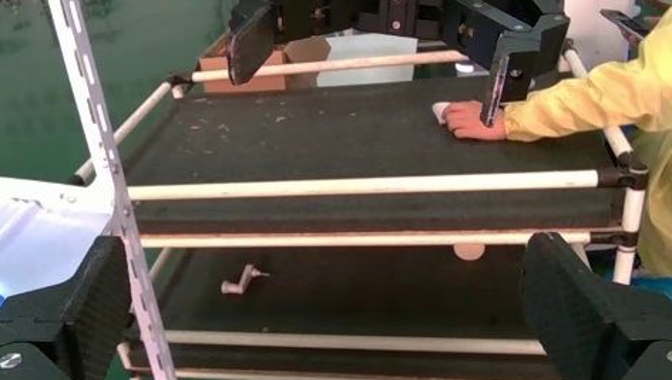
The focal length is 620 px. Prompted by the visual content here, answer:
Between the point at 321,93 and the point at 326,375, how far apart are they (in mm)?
739

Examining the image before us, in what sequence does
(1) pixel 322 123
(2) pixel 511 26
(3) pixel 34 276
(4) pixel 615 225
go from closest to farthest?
(2) pixel 511 26, (3) pixel 34 276, (4) pixel 615 225, (1) pixel 322 123

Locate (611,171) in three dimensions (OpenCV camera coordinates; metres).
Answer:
(0.462, -0.030, 1.086)

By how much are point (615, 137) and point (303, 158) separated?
59.5cm

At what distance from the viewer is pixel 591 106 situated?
1.17m

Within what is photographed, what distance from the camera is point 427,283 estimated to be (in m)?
1.52

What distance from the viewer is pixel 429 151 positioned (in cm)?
129.2

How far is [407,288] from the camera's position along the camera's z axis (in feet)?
4.94

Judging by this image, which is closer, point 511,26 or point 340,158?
point 511,26

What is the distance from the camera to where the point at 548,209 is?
110.1cm

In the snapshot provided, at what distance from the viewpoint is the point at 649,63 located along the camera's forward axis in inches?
44.73

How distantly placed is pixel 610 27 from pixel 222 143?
111.5 cm

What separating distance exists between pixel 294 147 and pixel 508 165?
1.474 feet

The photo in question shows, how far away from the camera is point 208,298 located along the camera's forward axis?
4.883 ft

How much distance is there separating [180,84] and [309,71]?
1.215ft

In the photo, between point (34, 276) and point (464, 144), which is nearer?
point (34, 276)

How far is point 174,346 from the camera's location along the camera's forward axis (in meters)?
1.37

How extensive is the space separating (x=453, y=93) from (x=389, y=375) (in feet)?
2.32

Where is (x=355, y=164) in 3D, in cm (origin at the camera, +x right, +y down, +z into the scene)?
(3.6, -5.1, 126.7)

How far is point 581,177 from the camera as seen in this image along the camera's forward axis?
1086 millimetres

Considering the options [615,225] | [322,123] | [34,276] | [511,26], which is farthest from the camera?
[322,123]

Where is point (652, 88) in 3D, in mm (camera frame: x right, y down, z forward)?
(545, -174, 1124)

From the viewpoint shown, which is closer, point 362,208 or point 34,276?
point 34,276
